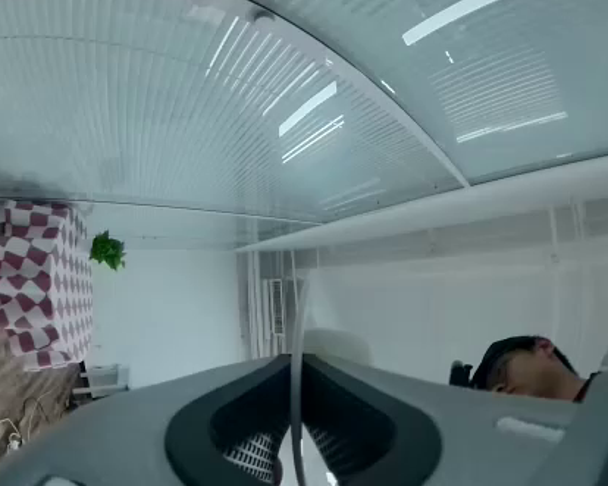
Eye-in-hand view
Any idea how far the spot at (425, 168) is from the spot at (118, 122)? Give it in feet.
4 feet

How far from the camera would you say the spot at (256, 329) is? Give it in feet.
11 feet

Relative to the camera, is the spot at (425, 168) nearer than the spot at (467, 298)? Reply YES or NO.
YES

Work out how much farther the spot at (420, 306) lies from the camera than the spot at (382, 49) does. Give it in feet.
6 feet

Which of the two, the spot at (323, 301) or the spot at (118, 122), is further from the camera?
the spot at (323, 301)

